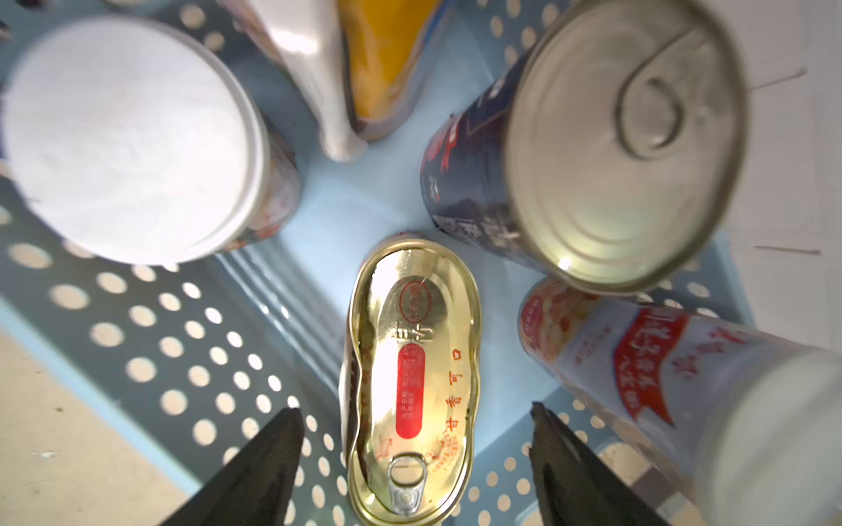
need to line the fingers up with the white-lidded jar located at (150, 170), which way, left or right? Left
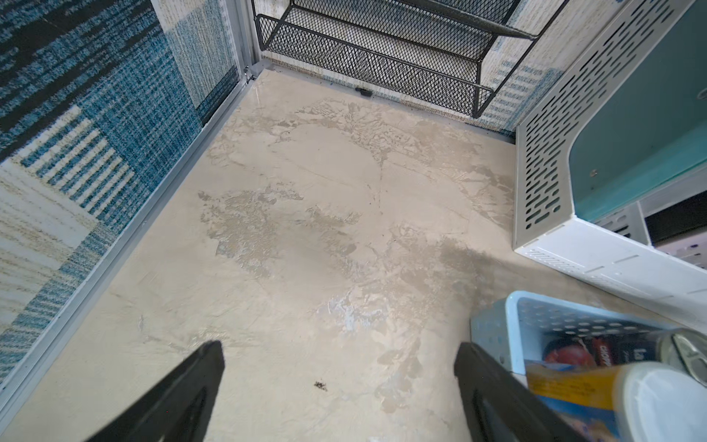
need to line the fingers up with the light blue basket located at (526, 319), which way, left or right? Right
